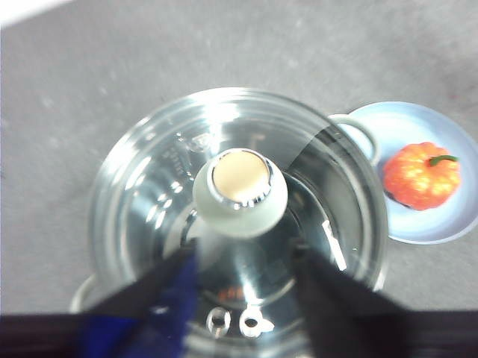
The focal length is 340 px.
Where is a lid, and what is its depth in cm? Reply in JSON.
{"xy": [327, 205], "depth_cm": 31.2}
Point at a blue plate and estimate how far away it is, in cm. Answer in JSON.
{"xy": [399, 124], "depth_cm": 47.2}
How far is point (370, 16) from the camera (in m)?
0.575
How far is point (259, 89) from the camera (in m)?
0.512
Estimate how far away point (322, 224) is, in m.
0.313
